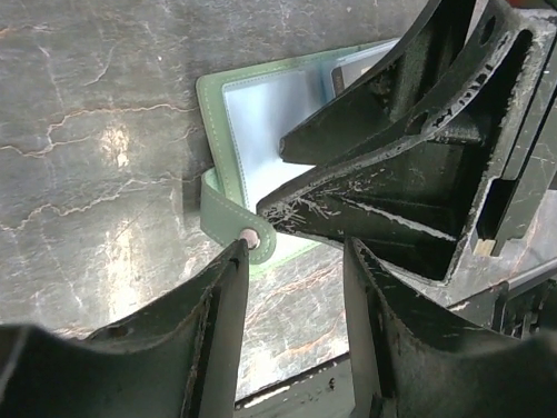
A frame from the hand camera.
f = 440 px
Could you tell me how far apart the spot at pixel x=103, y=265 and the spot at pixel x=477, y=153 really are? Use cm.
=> roughly 15.3cm
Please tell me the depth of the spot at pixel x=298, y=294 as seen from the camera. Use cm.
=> Estimated at 26.0cm.
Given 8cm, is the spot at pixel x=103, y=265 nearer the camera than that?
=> No
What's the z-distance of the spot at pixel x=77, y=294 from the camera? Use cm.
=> The camera is 18.4cm from the spot at pixel x=77, y=294.
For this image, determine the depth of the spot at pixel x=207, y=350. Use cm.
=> It's 8.2cm away.
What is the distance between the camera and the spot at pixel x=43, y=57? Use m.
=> 0.159m from the camera.
